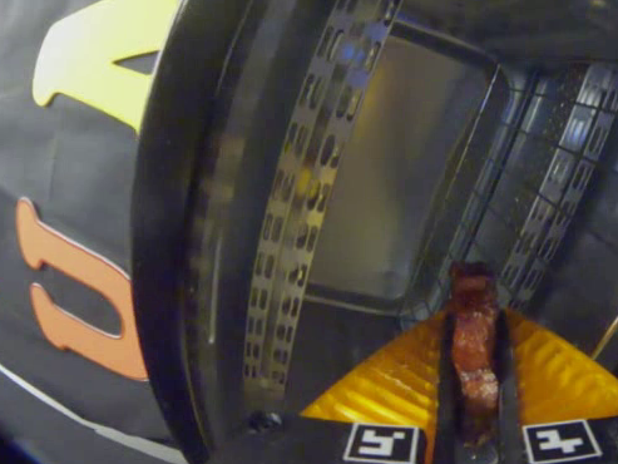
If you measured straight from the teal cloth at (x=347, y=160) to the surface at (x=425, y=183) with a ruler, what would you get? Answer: The camera can't see the teal cloth from here.
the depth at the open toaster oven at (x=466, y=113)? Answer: 25.9 centimeters
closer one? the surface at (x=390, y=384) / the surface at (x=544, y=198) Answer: the surface at (x=390, y=384)
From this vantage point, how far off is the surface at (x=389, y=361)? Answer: 11.0 centimeters
